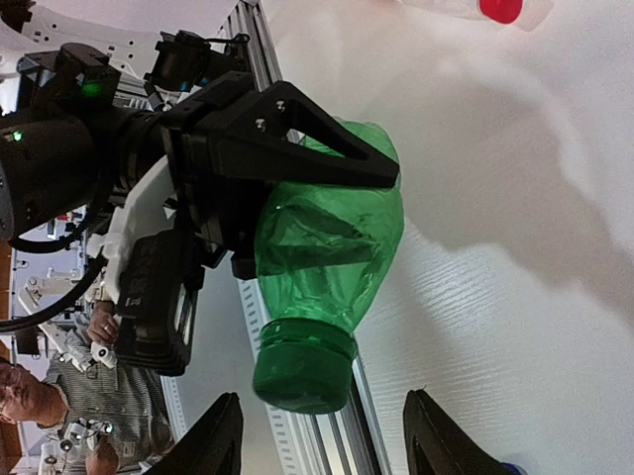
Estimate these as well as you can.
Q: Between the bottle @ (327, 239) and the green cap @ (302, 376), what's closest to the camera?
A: The green cap, it seems.
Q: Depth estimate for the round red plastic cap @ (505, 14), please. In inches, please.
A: Around 6.9 in.
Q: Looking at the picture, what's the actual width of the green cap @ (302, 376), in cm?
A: I'd put it at 2.8 cm.
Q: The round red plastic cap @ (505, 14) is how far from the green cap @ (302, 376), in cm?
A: It comes to 25.0 cm.
